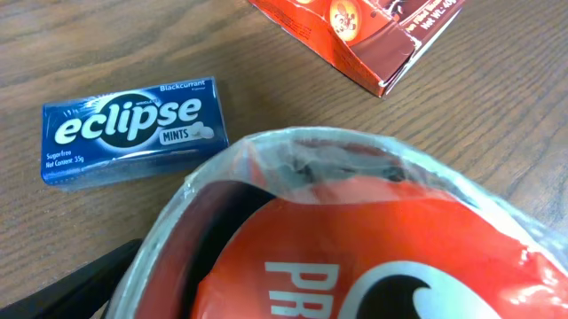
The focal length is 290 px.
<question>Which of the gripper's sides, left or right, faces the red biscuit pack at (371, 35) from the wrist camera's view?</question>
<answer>Right.</answer>
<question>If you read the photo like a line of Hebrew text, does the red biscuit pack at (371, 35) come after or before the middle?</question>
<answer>Before.</answer>
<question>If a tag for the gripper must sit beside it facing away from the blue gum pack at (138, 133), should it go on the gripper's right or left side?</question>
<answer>Right.</answer>
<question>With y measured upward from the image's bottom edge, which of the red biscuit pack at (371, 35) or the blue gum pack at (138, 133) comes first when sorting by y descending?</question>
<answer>The red biscuit pack.</answer>
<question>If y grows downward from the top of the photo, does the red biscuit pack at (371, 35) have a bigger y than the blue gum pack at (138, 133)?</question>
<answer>No.</answer>
